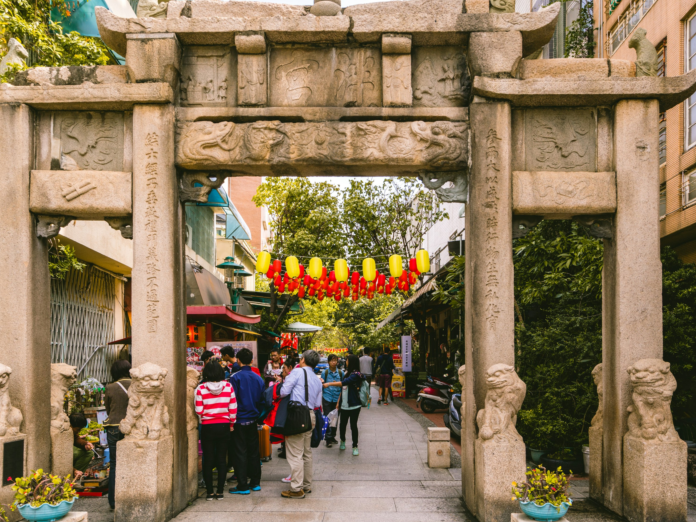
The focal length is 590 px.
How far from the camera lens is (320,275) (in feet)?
54.1

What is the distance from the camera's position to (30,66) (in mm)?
10121

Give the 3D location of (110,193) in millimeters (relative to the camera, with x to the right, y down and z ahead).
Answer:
(-2967, -844, 7283)

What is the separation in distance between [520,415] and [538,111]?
495 cm

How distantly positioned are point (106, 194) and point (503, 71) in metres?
5.12

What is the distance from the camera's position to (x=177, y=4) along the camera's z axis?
7.62 metres

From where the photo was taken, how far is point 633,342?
722 cm

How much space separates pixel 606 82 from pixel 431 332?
2048cm

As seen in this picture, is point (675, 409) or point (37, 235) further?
point (675, 409)

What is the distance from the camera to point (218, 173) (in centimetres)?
770

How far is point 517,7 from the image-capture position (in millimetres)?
20370

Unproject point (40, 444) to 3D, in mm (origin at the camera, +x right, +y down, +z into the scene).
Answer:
(-3921, 2341, 7270)

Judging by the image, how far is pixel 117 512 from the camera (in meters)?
6.53

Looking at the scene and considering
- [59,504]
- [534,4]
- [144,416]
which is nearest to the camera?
[59,504]

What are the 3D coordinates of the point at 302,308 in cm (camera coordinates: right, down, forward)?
(-243, 252, 3100)

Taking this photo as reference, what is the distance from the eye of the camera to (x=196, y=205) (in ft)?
70.5

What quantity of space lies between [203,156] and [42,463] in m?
4.42

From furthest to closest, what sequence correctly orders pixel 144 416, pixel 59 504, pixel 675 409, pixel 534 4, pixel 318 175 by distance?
pixel 534 4 → pixel 675 409 → pixel 318 175 → pixel 144 416 → pixel 59 504

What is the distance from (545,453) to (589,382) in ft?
5.11

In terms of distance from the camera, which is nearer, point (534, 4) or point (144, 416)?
point (144, 416)

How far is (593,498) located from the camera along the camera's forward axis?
786 cm

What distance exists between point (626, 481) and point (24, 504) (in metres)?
6.40

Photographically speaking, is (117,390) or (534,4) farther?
(534,4)
